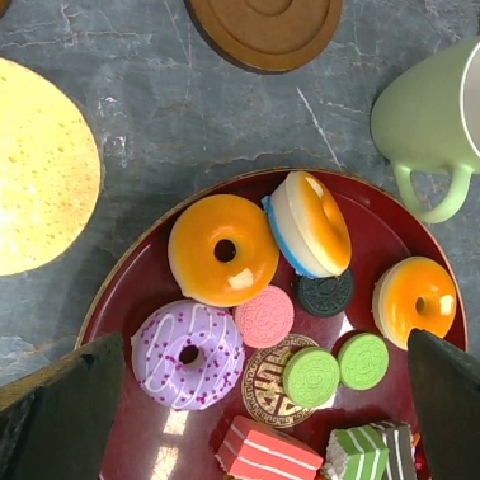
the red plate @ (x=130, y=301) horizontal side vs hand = left
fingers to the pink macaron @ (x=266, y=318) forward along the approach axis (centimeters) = 11.8
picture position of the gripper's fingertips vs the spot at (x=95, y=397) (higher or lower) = higher
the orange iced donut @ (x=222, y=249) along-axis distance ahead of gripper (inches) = 5.2
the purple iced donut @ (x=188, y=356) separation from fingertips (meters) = 0.178
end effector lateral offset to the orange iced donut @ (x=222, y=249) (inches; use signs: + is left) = +1.1
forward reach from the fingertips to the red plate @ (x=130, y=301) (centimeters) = 10.7
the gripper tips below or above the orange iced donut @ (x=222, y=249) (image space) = below
